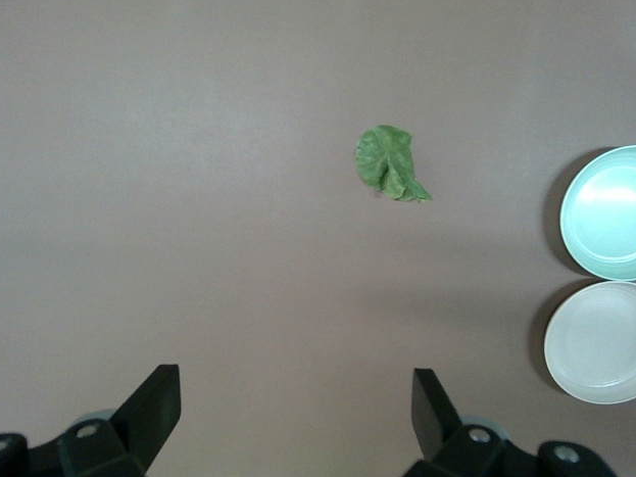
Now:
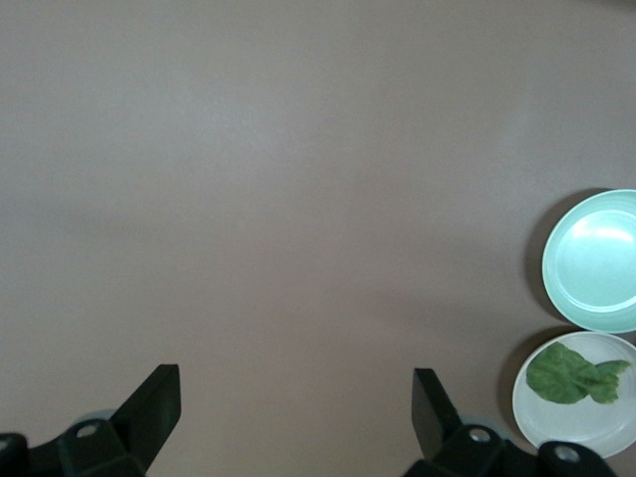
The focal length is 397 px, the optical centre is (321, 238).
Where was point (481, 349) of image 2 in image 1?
[510, 309]
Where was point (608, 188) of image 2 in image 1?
[615, 146]
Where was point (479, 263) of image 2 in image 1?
[500, 228]
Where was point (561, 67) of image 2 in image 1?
[561, 38]
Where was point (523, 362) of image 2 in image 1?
[550, 317]
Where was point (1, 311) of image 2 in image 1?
[55, 319]
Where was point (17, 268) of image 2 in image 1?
[67, 277]
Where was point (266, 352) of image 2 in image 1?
[309, 333]
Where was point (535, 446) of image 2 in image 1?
[569, 395]
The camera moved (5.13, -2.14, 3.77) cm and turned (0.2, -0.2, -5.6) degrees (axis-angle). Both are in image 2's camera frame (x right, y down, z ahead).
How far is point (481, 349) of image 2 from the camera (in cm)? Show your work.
Same point in image 1: (510, 309)
Lens distortion: small
With the camera's turn undone = (510, 309) rotated by (-0.2, 0.2, 5.6) degrees = (504, 329)
Shift in x = 504 − 481 = 23 px
Pixels from centre = 504 − 321 = 183 px
Depth = (focal length × move right − pixels from centre × move ahead) ÷ shift = (397 × 5.13 − 183 × 3.77) ÷ 23 = (2036.61 − 689.91) ÷ 23 = 1346.7 ÷ 23 = 58.6 cm
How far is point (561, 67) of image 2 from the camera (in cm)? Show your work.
Same point in image 1: (561, 38)
Lens distortion: small
With the camera's turn undone = (561, 38) rotated by (-0.2, 0.2, 5.6) degrees = (581, 64)
Shift in x = 581 − 561 = 20 px
Pixels from centre = 581 − 321 = 260 px
Depth = (focal length × move right − pixels from centre × move ahead) ÷ shift = (397 × 5.13 − 260 × 3.77) ÷ 20 = (2036.61 − 980.2) ÷ 20 = 1056.41 ÷ 20 = 52.8 cm
